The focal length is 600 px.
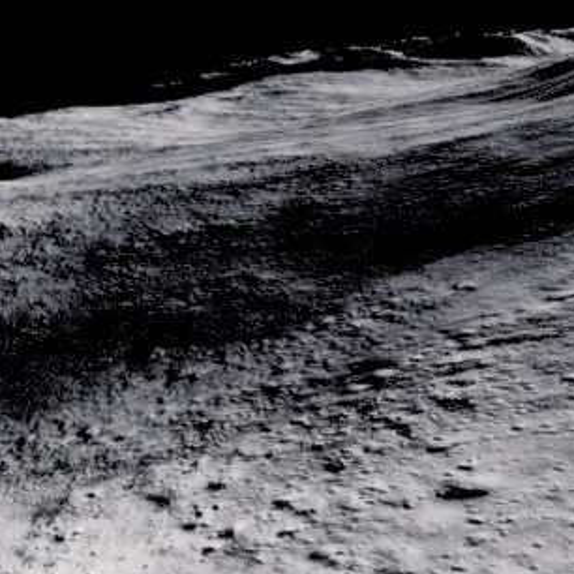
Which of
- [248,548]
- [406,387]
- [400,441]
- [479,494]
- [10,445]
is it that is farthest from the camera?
[10,445]

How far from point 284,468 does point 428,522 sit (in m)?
7.99

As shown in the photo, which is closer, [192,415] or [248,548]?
[248,548]

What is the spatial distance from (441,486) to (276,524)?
473 centimetres

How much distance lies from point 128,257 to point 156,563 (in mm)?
53495

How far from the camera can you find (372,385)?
25414 mm

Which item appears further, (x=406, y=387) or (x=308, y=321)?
(x=308, y=321)

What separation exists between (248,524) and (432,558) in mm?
6758

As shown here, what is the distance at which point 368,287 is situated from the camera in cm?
4218

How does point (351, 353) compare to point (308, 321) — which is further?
point (308, 321)

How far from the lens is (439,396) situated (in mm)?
20978

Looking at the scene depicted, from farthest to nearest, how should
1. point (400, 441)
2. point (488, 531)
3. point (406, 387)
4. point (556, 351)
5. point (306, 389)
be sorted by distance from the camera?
1. point (306, 389)
2. point (406, 387)
3. point (556, 351)
4. point (400, 441)
5. point (488, 531)

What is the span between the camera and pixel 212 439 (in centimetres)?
2680

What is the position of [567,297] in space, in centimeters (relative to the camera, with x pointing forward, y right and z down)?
(2562, 1281, 47)

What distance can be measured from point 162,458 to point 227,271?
1204 inches

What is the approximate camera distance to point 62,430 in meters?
37.3

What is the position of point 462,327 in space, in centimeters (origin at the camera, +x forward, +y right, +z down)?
(2793, 850, 199)

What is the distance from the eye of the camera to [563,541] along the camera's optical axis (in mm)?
10507

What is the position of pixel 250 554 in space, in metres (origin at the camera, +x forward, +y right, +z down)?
(15.17, -0.86, 6.77)

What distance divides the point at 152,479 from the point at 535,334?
16338 mm

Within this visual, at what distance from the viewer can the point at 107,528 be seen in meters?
21.1

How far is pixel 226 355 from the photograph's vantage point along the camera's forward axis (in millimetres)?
39610

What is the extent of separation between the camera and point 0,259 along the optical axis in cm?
7432
